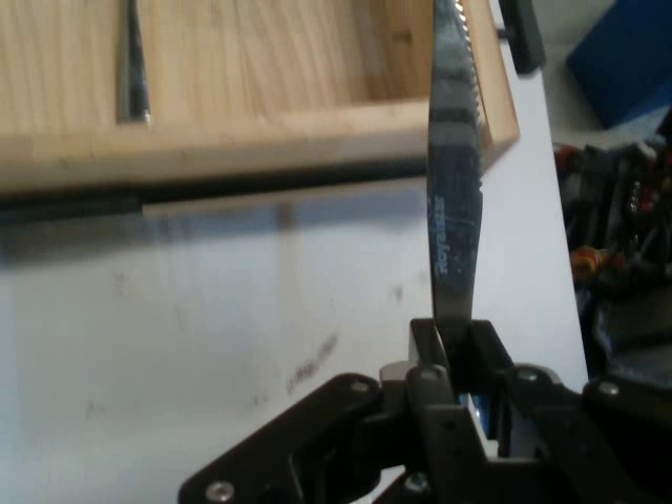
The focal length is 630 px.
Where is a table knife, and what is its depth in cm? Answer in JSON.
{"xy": [454, 209], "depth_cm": 17.8}
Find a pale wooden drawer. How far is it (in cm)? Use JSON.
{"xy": [263, 138], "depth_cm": 31.5}
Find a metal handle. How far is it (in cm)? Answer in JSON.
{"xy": [132, 63], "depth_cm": 41.3}
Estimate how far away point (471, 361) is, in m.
0.169
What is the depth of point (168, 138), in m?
0.308
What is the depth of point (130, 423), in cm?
37.7
